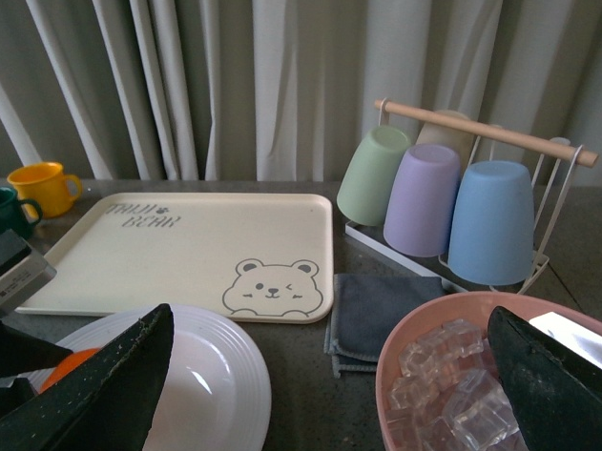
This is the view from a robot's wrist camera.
depth of the spot at (110, 349):
8cm
distant one of the spot at (394, 420), the spot at (303, 106):
The spot at (303, 106)
the spot at (110, 349) to the spot at (228, 149) dist:
63cm
